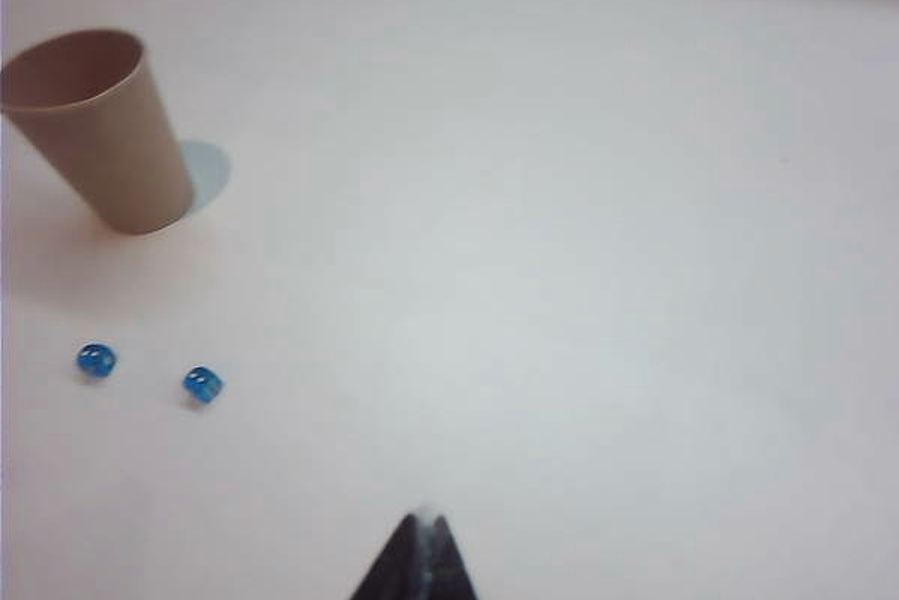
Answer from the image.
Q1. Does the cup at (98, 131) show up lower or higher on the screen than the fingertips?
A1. higher

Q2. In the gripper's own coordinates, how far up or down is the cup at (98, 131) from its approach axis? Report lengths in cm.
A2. down: 4.0 centimetres

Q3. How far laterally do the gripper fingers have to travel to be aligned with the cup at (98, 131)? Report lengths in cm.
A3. left: 18.2 centimetres

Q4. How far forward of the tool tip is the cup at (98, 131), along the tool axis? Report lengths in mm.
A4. about 243 millimetres

